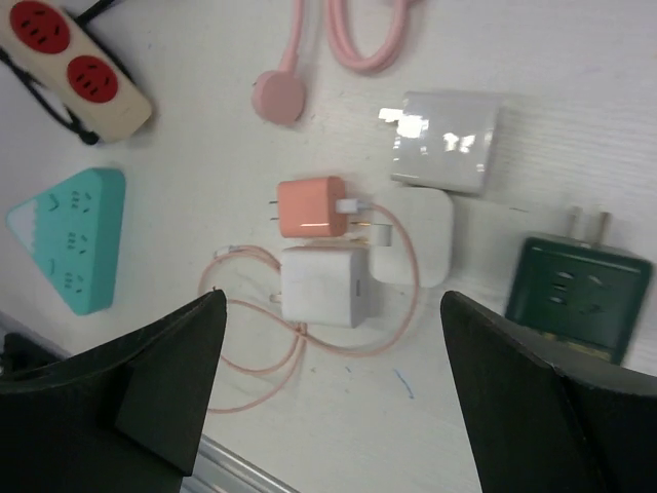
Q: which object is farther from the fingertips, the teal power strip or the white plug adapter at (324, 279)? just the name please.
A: teal power strip
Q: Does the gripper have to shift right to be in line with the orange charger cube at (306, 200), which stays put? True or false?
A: False.
